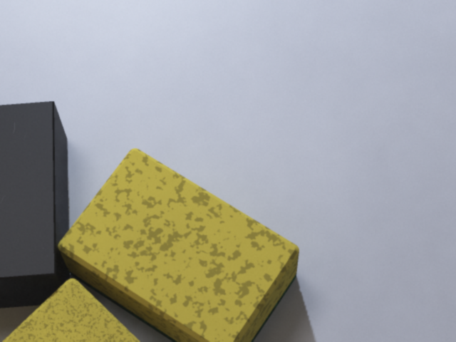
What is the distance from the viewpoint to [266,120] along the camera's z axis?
1.900 feet

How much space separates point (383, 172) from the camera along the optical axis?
0.57 meters

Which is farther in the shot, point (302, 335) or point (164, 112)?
point (164, 112)

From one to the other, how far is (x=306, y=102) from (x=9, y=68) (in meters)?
0.16

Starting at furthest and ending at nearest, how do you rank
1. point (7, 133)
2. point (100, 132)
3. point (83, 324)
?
1. point (100, 132)
2. point (7, 133)
3. point (83, 324)

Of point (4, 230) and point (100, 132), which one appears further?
point (100, 132)

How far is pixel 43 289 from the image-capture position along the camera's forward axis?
519 mm

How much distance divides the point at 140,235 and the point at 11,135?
80mm

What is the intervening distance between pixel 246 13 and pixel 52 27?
0.349 ft

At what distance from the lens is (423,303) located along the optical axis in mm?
538

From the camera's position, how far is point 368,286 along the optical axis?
0.54m

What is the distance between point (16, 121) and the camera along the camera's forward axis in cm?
53.3

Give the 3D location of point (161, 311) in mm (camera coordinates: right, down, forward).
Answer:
(-30, 63, 498)

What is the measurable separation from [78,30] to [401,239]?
0.21 metres

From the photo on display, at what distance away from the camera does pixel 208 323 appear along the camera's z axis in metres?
0.49

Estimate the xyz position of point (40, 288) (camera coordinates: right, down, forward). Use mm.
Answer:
(-87, 55, 517)

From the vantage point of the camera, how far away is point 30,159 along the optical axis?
1.720 feet
